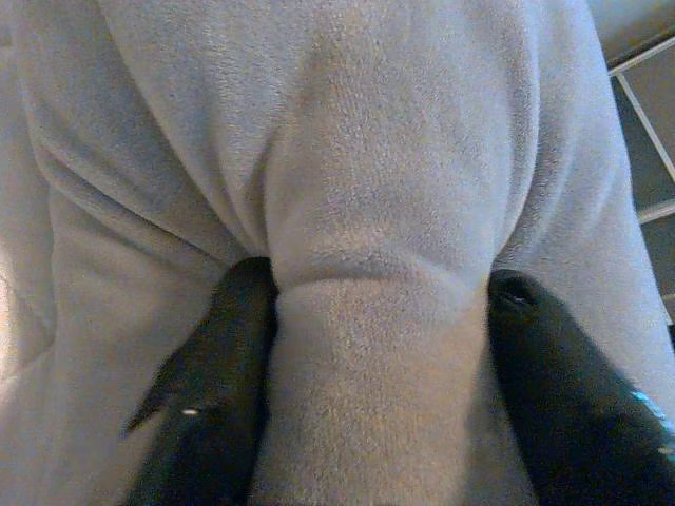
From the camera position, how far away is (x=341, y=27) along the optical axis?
71 millimetres

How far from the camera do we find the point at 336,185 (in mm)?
74

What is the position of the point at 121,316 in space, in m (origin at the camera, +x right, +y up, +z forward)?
(-0.054, -0.015, 0.103)

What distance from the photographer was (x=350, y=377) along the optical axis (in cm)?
6.7

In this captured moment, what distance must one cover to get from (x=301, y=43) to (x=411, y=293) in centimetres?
4.7

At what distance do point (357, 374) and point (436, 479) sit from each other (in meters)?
0.019

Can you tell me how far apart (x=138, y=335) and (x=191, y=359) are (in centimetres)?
4.4

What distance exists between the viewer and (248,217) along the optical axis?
87mm

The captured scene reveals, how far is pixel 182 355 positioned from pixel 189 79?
48 millimetres

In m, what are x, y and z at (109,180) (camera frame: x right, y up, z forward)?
(-0.054, 0.017, 0.099)

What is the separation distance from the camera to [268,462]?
0.067 m

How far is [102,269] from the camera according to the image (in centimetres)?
10.5

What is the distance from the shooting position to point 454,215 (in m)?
0.078

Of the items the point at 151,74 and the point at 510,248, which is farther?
the point at 510,248

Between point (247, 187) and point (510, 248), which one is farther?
point (510, 248)

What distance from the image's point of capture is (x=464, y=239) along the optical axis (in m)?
0.080

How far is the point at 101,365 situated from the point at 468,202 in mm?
92

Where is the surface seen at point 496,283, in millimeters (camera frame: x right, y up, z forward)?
(29, -6, 83)

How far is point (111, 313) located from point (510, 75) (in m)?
0.106

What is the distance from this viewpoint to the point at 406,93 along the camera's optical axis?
76 mm

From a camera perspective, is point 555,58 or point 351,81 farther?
point 555,58
